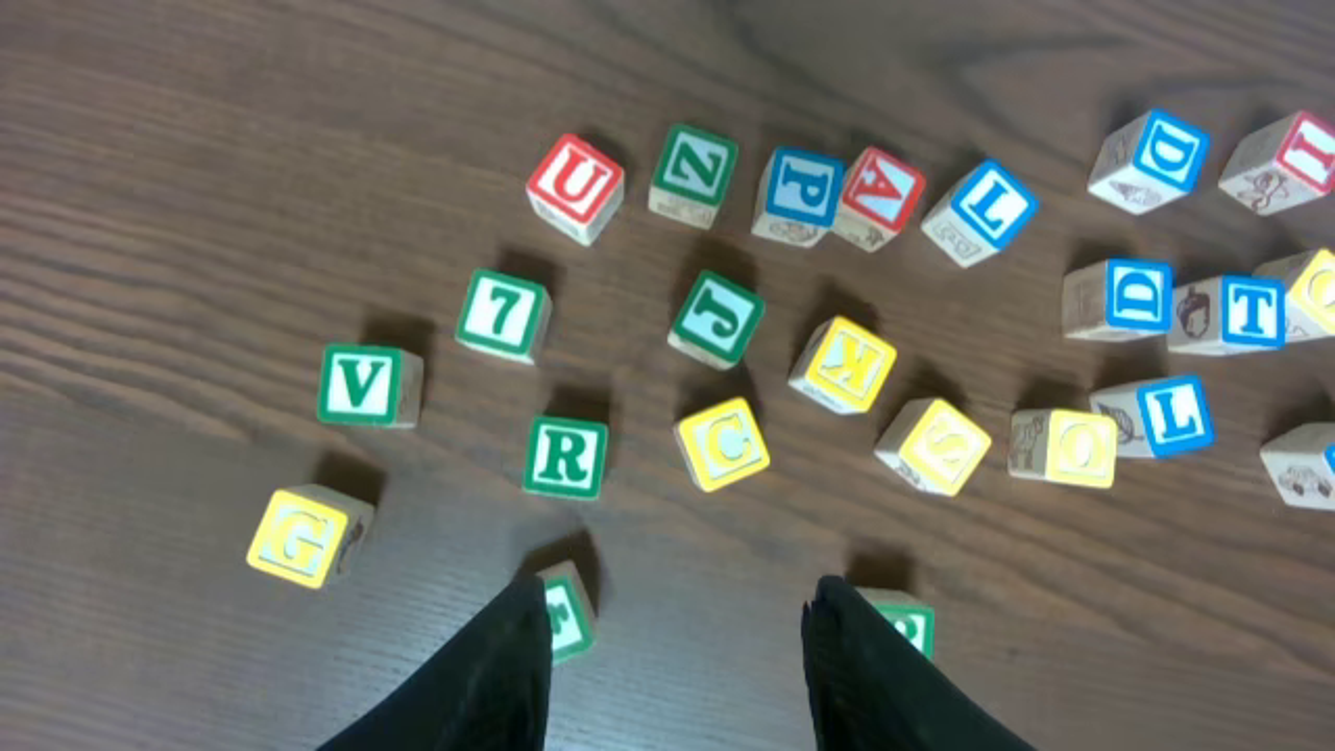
If you scatter-plot the objects' pixel coordinates on matplotlib's default y-up axes without inverting them, which of the blue-faced cube at 975,222 or the yellow cube at 720,439 is plotted higher? Format: JSON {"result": "the yellow cube"}
Is there more horizontal room between the blue-faced cube at 975,222 and the left edge of the photo than between it and the right edge? Format: JSON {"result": "yes"}
Would sliding the yellow cube at 720,439 rightward in the image start closing the horizontal gap to the blue-faced cube at 975,222? Format: JSON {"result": "yes"}
If this image loads line by line from the top down, which of the green picture cube at 693,176 or the yellow cube at 720,439 appears on screen first? Format: JSON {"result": "the green picture cube"}
